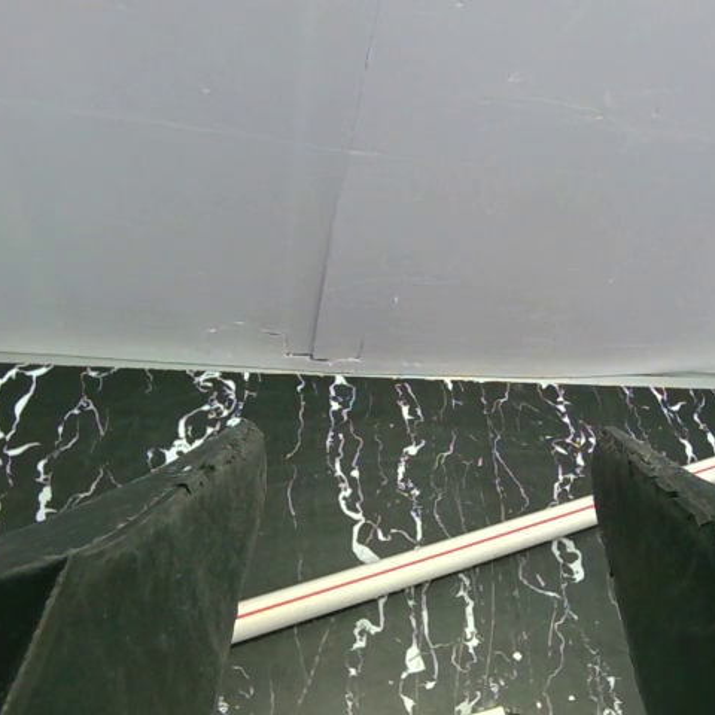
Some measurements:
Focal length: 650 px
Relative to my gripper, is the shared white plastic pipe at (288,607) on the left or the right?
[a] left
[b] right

a

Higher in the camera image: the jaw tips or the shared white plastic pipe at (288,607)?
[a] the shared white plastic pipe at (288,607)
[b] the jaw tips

b

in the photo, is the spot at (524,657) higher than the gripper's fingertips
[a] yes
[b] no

b

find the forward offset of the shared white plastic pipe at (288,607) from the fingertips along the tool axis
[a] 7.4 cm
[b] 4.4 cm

a

